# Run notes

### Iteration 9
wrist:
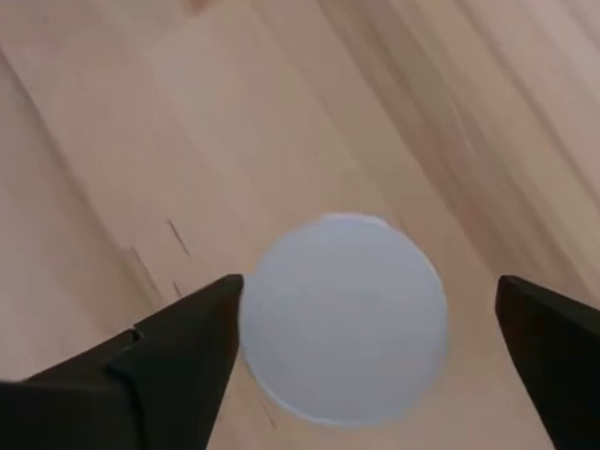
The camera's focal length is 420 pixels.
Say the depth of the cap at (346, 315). About 9.0 centimetres from the camera.

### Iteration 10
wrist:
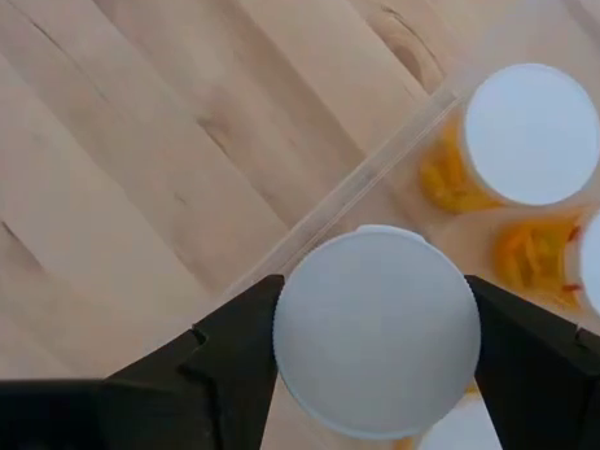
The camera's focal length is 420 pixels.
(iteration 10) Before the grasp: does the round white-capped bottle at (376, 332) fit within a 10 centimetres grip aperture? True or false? true
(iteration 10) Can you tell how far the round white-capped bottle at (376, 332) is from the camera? Depth: 9.1 centimetres.
